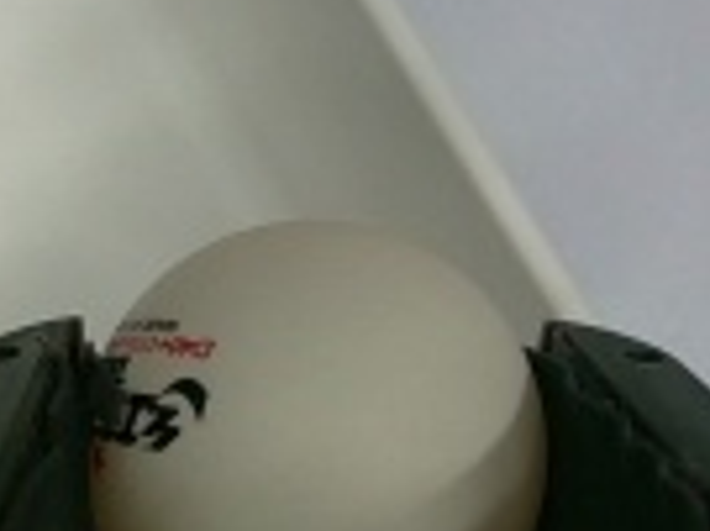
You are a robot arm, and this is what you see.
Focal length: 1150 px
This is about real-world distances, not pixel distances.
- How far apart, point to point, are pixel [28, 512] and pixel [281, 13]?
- 16.6 cm
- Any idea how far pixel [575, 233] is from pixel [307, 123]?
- 5.4 cm
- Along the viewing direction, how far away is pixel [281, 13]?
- 22.7 cm
